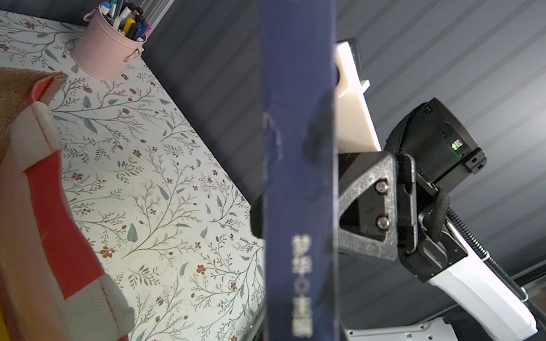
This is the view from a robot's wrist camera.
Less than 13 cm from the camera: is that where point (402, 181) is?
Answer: nope
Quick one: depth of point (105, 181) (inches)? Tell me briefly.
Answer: From the viewpoint of this photo, point (105, 181) is 20.5 in away.
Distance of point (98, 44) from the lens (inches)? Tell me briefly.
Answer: Point (98, 44) sits 23.4 in from the camera.
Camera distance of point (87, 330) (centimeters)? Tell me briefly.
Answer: Relative to the camera, point (87, 330) sits at a depth of 19.4 cm.
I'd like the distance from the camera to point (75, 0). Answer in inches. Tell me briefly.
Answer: Along the camera's viewing axis, point (75, 0) is 25.2 in out.
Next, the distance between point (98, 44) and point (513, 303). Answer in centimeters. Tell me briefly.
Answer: Point (98, 44) and point (513, 303) are 77.5 cm apart.
